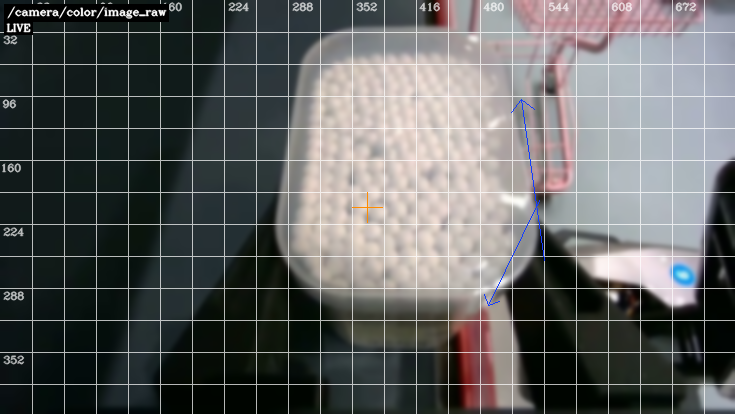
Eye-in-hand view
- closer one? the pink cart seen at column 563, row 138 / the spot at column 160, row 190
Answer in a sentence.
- The spot at column 160, row 190 is closest.
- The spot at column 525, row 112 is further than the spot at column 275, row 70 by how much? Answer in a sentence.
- It's 117.1 cm farther away.
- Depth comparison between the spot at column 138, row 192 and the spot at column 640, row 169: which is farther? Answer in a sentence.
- The spot at column 640, row 169, it's more distant.
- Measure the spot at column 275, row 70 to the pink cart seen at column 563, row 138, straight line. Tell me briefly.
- About 130.2 cm apart.
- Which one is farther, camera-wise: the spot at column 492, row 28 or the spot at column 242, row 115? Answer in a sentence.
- The spot at column 492, row 28 is deeper.
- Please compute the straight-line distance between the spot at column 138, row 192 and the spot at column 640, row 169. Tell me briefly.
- About 150.7 cm.
